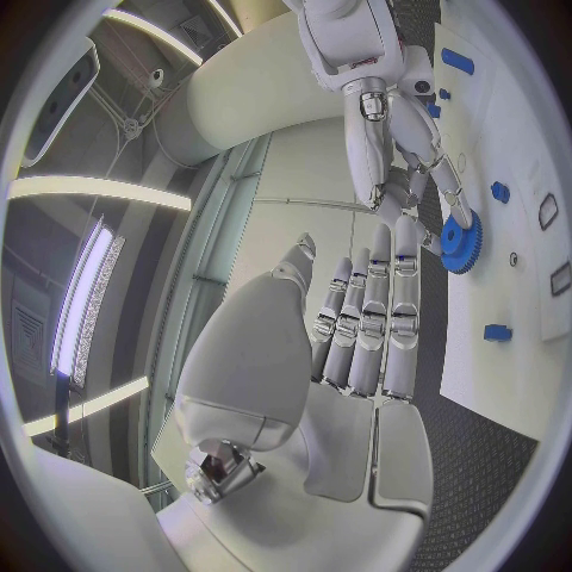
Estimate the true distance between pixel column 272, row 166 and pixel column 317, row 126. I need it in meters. About 0.62 m apart.
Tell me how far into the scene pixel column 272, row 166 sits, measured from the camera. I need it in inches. That's 58 in.
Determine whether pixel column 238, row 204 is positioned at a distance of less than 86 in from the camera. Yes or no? yes
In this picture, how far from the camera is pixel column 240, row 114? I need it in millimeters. The depth is 1226 mm.
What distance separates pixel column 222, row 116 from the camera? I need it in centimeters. Pixel column 222, row 116 sits about 121 cm away.
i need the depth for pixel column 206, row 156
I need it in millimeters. It's about 1616 mm away.
